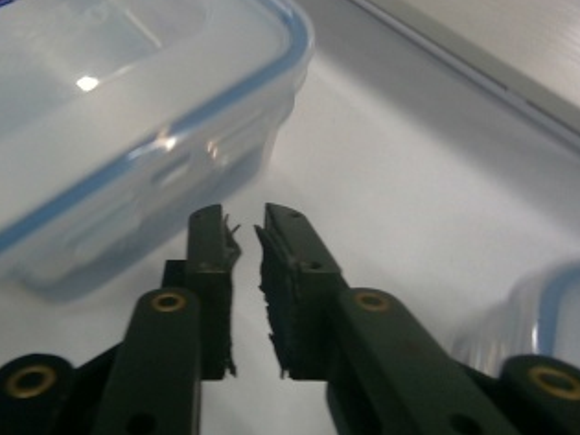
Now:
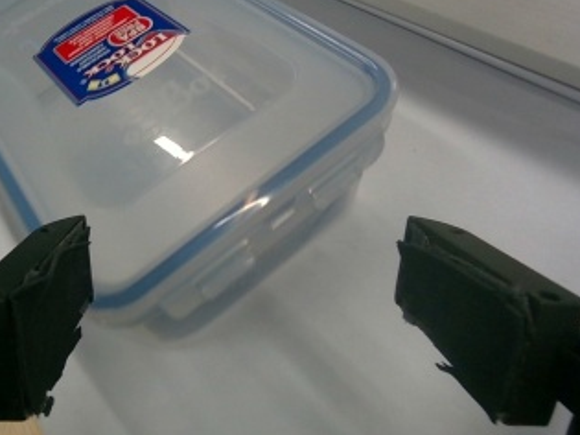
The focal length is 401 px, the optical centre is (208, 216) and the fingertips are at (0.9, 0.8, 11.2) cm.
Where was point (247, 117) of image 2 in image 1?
[151, 54]
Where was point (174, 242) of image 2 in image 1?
[47, 191]
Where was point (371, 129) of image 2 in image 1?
[281, 86]
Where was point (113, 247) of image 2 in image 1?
out of view
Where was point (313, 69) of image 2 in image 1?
[231, 12]
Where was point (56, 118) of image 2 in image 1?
out of view
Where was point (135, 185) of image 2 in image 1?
[8, 122]
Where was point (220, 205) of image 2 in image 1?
[104, 153]
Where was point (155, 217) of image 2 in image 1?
[27, 161]
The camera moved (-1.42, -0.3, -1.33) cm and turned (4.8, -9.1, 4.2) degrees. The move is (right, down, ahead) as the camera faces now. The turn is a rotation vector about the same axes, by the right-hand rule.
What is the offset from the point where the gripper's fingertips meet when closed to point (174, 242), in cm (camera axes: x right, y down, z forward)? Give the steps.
Match in image 1: (47, 191)
Lens distortion: small
With the camera's turn undone = (47, 191) rotated by (-4.8, 9.1, -4.2) degrees = (117, 234)
Disparity in x = 117 - 174 = -57 px
Pixels from centre = 117 - 208 = -91 px
Depth = (focal length * move right - pixels from centre * move ahead) / disparity = (401 * (-1.42) - (-91) * (-1.33)) / (-57) = (-569.42 - 121.03) / (-57) = -690.45 / (-57) = 12.1 cm
Right of the camera = (x - centre x) * depth / focal length = (174 - 208) * 12.1 / 401 = -1.0 cm
Down from the camera = (y - centre y) * depth / focal length = (242 - 216) * 12.1 / 401 = 0.8 cm
From the fingertips = (right, down, depth) - fingertips = (-1.0, 0.8, 12.1) - (0.9, 0.8, 11.2) = (-1.9, 0.0, 0.9) cm
Is that point where the fingertips would close? maybe
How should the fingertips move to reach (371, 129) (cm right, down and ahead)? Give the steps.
Match in image 1: (281, 86)
Lens distortion: small
With the camera's turn undone = (281, 86) rotated by (-4.8, 9.1, -4.2) degrees = (338, 110)
Disparity in x = 338 - 371 = -33 px
Pixels from centre = 338 - 208 = 130 px
Depth = (focal length * move right - pixels from centre * move ahead) / disparity = (401 * (-1.42) - 130 * (-1.33)) / (-33) = (-569.42 - (-172.9)) / (-33) = -396.52 / (-33) = 12.0 cm
Right of the camera = (x - centre x) * depth / focal length = (371 - 208) * 12.0 / 401 = 4.9 cm
Down from the camera = (y - centre y) * depth / focal length = (129 - 216) * 12.0 / 401 = -2.6 cm
From the fingertips = (right, down, depth) - fingertips = (4.9, -2.6, 12.0) - (0.9, 0.8, 11.2) = (4.0, -3.4, 0.8) cm
Is that point where the fingertips would close? no
